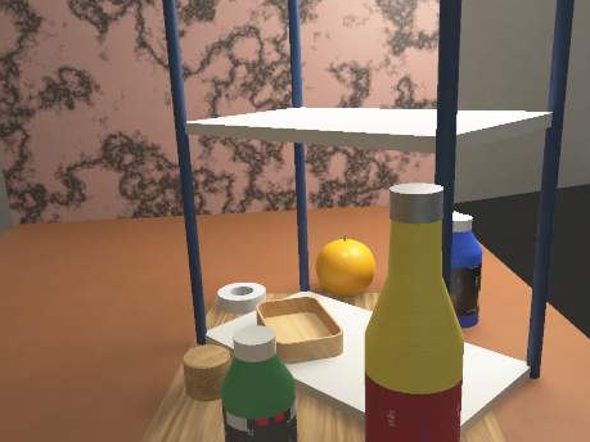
**Question:** Tell me the distance from the camera to the tray located at (301, 327). Give it in mm. Spell it out.
**Answer:** six hundred sixty-two millimetres

**Question:** Which is the more distant of point (566, 25) and the bottle located at (413, 382)?
**Answer:** point (566, 25)

**Question:** Can you see whether the cylinder located at (205, 371) or point (455, 234) is farther from the camera?
**Answer:** point (455, 234)

